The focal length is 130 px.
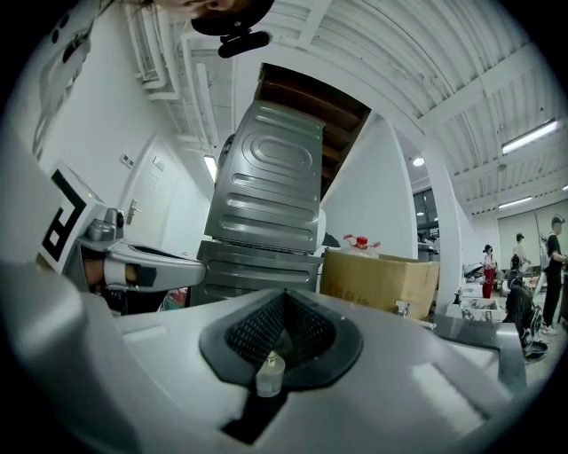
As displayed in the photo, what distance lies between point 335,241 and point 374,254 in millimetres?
733

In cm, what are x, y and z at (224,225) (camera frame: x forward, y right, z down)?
(48.1, -23.6, 0.4)

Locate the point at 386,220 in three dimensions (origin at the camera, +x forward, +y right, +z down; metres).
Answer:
(0.995, 0.857, -0.036)

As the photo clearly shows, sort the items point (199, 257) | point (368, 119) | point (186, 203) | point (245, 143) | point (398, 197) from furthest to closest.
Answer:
point (186, 203) > point (368, 119) > point (398, 197) > point (245, 143) > point (199, 257)

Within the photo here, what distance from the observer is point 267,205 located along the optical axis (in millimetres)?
544

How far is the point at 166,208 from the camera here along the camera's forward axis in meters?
1.92

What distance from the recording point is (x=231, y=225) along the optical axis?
0.49m

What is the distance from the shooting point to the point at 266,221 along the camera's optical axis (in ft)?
1.75

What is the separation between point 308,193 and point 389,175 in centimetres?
98.2

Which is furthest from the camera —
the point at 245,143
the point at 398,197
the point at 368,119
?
the point at 368,119

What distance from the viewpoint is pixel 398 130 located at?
1129 millimetres

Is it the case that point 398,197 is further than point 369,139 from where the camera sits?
No

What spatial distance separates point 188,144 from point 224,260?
8.297 ft

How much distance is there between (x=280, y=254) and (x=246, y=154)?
0.46 metres

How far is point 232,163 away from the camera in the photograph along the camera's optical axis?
527mm

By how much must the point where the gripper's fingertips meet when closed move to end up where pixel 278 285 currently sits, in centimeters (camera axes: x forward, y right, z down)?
(39.8, -2.6, 19.1)

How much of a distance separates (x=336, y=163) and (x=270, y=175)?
1431 millimetres

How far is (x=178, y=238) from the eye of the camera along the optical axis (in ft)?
8.21

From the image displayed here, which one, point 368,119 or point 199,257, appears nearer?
point 199,257

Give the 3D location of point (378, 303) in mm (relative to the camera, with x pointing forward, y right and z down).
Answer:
(438, 376, 324)

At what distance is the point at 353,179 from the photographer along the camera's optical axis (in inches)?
57.79

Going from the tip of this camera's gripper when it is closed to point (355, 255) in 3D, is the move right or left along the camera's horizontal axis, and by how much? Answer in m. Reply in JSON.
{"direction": "right", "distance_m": 0.352}

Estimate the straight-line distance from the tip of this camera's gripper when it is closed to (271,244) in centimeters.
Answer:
42.1

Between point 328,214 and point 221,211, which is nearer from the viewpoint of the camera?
point 221,211

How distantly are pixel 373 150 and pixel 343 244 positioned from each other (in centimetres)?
110.9

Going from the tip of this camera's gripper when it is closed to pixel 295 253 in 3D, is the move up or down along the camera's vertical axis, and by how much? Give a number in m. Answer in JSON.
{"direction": "down", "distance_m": 0.068}

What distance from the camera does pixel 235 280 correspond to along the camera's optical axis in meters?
0.46
